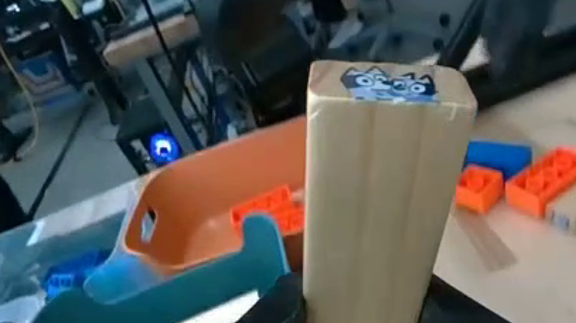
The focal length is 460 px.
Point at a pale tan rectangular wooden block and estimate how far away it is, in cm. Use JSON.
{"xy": [388, 132], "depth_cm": 6.6}
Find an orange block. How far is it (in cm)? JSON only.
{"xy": [555, 172], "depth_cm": 37.2}
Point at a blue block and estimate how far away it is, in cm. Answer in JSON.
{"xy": [501, 156], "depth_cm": 40.1}
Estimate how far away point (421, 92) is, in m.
0.07
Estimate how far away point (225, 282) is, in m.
0.38
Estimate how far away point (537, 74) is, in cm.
50.9
